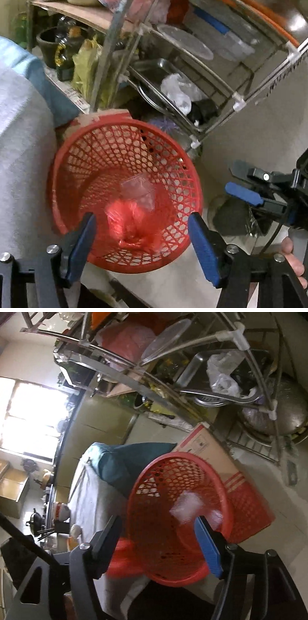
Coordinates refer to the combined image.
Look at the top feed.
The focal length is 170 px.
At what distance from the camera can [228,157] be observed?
36.25 inches

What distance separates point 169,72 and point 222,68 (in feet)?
0.669

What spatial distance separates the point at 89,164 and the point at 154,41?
760 millimetres

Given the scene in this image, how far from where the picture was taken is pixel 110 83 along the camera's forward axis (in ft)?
1.776

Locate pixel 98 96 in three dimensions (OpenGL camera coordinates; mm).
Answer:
(-192, 207, -574)

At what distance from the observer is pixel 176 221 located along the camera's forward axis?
0.295 metres

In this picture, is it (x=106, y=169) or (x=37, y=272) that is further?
(x=106, y=169)

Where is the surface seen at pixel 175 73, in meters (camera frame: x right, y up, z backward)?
(0.082, 0.299, -0.591)

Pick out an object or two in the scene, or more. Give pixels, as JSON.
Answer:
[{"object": "crumpled red plastic bag", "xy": [130, 225]}, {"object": "red mesh basket", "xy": [169, 174]}]

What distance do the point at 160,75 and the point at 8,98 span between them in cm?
51.2

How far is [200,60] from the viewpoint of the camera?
37.9 cm

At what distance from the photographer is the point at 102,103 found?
631 millimetres

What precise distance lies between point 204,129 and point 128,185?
0.274m

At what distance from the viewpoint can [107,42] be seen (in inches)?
15.50

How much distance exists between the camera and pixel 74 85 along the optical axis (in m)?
0.675

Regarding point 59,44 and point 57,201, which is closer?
point 57,201

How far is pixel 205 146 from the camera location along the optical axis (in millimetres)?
987
